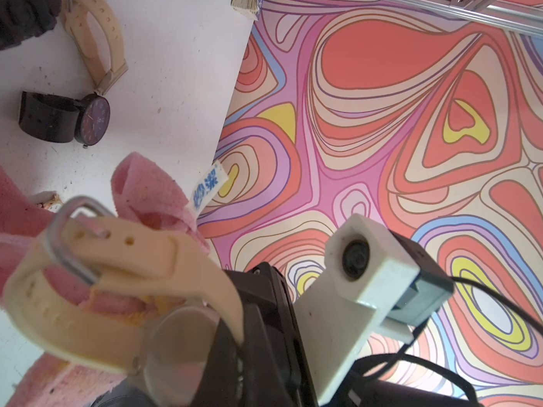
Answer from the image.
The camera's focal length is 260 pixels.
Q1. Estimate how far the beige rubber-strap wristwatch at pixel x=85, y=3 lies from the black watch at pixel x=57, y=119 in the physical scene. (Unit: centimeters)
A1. 7.3 centimeters or so.

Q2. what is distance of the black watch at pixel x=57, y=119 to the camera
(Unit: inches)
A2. I'd estimate 6.7 inches.

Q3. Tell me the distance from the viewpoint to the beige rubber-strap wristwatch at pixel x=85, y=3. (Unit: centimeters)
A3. It's about 16.9 centimeters away.

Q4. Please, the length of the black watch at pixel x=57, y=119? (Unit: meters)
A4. It measures roughly 0.071 meters.

